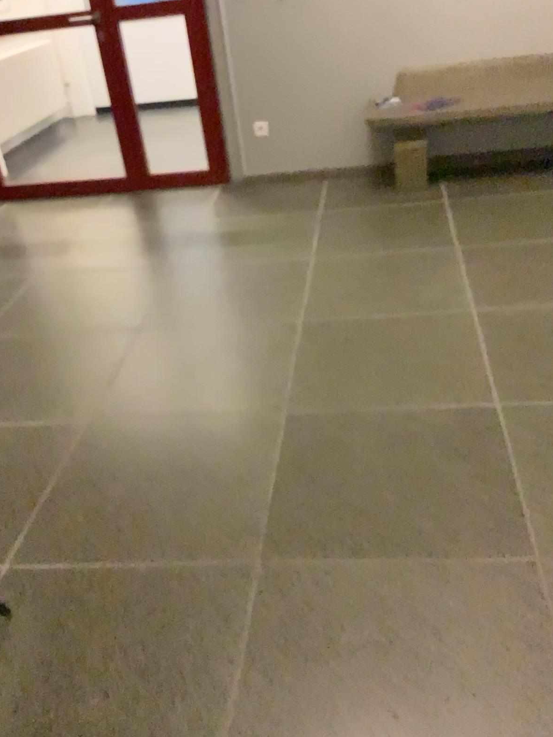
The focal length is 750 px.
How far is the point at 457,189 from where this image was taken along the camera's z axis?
425 centimetres

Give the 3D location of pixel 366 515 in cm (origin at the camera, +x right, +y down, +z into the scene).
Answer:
(24, 40, 203)

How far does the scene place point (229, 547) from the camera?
2.00 meters

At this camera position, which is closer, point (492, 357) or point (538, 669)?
point (538, 669)

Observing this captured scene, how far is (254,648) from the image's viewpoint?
170 cm

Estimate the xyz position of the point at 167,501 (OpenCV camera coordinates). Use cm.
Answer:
(-32, 39, 219)

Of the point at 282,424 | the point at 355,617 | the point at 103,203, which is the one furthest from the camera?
the point at 103,203

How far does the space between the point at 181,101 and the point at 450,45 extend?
172 cm

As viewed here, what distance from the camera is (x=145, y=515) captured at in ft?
7.06

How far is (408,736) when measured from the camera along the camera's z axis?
1.47 metres

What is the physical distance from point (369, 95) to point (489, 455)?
9.78 feet

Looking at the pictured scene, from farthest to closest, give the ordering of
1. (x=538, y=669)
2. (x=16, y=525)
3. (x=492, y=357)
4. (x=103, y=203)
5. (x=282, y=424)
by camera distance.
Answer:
(x=103, y=203)
(x=492, y=357)
(x=282, y=424)
(x=16, y=525)
(x=538, y=669)

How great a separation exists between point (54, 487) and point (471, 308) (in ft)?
5.63

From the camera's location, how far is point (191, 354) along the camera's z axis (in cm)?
293

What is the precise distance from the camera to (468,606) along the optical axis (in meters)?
1.72

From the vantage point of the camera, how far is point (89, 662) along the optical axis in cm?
172

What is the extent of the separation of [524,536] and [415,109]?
9.61 feet

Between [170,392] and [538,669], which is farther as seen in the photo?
[170,392]

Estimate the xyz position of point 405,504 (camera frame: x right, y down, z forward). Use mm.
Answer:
(351, 372, 2045)

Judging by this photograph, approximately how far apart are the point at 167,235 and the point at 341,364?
1.83 metres

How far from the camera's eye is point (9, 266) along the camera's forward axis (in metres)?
4.05

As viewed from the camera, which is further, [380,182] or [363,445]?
[380,182]

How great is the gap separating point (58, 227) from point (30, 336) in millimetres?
1437
